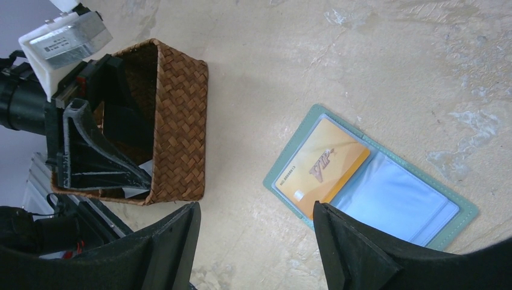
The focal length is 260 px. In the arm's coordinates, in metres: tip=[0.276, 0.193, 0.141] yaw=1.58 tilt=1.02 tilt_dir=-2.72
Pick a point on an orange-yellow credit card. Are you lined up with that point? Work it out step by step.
Orange-yellow credit card: at (331, 155)
Spot straight below the gripper: (330, 203)
Error right in the image: about 0.007 m
Error up in the image: about 0.044 m
Image right, in the arm's axes = (cos(yaw), sin(yaw)) = (cos(1.58), sin(1.58)) = (-0.009, 1.000)
Image up, in the arm's axes = (-sin(yaw), cos(yaw)) = (-1.000, -0.009)
Move = error right * image right + error up * image up = 0.007 * (-0.009, 1.000) + 0.044 * (-1.000, -0.009) = (-0.044, 0.007) m
Target = tip + move = (0.276, 0.193) + (-0.044, 0.007) = (0.232, 0.200) m
Length of the move = sqrt((-0.044)^2 + 0.007^2) = 0.045 m
Lined up (within 0.02 m)? 0.045 >= 0.02, so no
